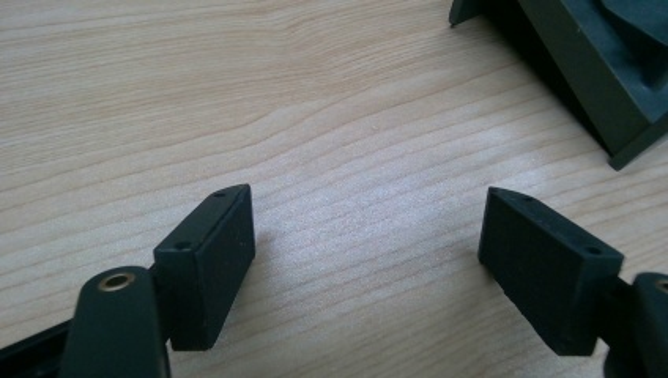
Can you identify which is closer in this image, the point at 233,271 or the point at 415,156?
the point at 233,271

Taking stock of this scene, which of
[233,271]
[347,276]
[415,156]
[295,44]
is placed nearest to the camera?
[233,271]

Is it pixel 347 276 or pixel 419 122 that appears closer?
pixel 347 276

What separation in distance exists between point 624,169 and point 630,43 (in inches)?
1.69

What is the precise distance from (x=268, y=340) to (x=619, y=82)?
0.445 ft

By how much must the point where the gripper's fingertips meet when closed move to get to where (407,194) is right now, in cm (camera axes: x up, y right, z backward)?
(0.6, 1.5, -0.4)

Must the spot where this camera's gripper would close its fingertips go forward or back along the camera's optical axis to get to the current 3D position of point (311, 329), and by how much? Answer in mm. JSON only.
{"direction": "back", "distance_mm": 17}

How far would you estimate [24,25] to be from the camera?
0.517 feet

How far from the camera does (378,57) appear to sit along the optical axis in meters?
0.150

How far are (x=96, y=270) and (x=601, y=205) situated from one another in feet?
0.541

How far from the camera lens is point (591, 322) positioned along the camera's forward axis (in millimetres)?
61

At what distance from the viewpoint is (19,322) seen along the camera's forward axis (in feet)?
0.316

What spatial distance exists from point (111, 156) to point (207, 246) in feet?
0.274

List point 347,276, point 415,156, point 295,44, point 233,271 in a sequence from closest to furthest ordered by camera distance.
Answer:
1. point 233,271
2. point 347,276
3. point 415,156
4. point 295,44

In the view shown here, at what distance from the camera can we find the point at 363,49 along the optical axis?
0.497 feet

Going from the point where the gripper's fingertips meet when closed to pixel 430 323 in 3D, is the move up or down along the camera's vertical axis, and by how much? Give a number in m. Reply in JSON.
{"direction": "down", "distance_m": 0.031}

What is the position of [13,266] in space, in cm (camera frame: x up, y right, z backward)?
(-2.4, -9.8, -10.4)

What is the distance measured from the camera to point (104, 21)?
0.525 feet

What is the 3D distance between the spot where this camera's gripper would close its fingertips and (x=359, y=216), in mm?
2

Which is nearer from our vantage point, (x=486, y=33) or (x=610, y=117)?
(x=610, y=117)

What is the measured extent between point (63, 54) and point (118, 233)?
97mm

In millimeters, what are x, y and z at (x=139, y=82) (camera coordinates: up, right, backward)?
(44, -81, -141)

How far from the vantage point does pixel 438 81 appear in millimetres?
143

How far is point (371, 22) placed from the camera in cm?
16.1

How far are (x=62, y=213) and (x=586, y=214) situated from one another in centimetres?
17.5

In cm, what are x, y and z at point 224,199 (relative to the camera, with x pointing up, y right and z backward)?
(-0.2, -2.7, -8.4)

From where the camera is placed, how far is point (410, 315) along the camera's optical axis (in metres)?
0.098
